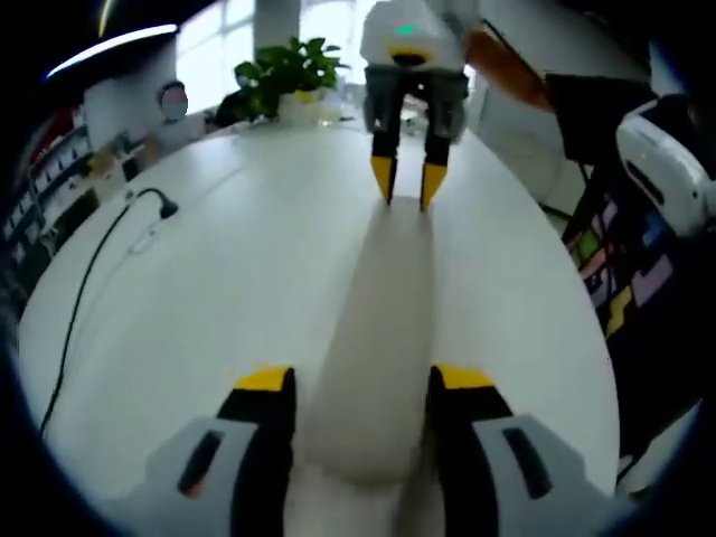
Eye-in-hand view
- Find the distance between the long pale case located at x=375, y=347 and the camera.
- About 12.4 cm
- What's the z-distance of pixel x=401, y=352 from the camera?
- About 12.1 cm
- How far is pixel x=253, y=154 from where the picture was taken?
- About 45.7 cm
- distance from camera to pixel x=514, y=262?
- About 21.3 cm
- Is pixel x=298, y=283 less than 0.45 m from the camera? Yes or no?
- Yes
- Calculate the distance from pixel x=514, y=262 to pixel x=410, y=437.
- About 20.1 cm
